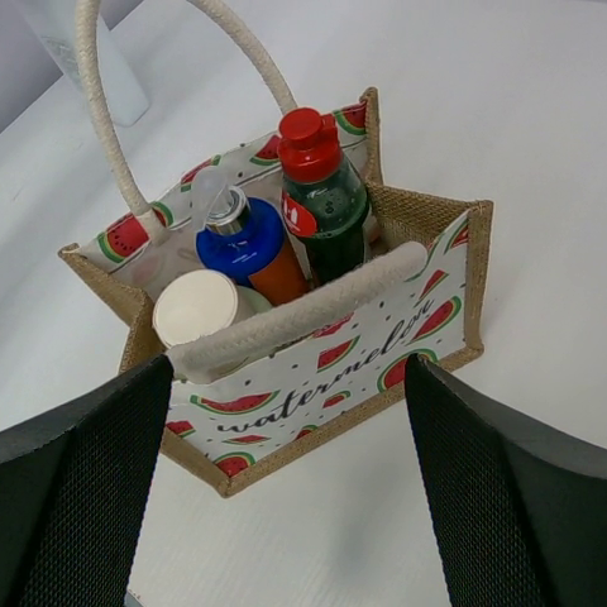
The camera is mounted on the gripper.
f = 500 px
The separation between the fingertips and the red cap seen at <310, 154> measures 125 mm.
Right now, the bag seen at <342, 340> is 105 mm from the gripper tips.
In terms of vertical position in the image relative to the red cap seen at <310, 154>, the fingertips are further down.
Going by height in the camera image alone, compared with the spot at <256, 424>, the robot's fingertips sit higher.
